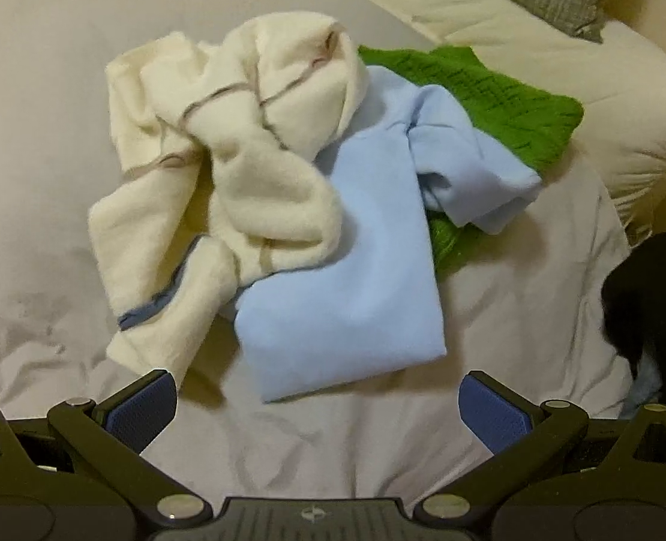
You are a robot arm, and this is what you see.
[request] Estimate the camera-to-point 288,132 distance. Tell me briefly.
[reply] 0.355 m or so.
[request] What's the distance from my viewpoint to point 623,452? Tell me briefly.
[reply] It's roughly 0.063 m from the lens.
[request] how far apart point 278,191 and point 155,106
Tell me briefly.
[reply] It comes to 0.217 m.
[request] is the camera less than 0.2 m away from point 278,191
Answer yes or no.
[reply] No
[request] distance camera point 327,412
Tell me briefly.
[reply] 0.375 m or so.
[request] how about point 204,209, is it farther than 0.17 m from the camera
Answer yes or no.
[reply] Yes
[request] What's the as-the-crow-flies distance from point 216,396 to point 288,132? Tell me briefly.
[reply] My estimate is 0.249 m.
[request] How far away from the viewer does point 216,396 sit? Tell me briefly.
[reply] 0.402 m or so.
